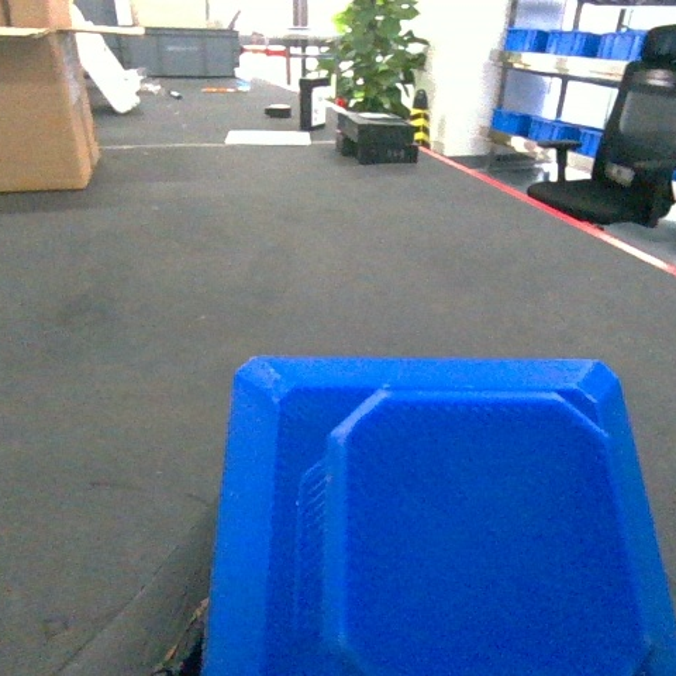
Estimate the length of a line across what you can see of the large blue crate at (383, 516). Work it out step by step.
Real span ≈ 4.7 cm
Edges: (218, 516), (649, 516)
Span in pixels = 649 - 218 = 431 px
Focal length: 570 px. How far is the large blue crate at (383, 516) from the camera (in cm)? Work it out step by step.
Distance = focal length * real span / span in pixels = 570 * 4.7 / 431 = 6.2 cm
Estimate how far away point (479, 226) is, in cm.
91.9
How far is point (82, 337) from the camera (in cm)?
56.4
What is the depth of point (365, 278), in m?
0.722
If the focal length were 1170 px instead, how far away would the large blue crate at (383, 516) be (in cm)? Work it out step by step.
Distance = focal length * real span / span in pixels = 1170 * 4.7 / 431 = 12.8 cm
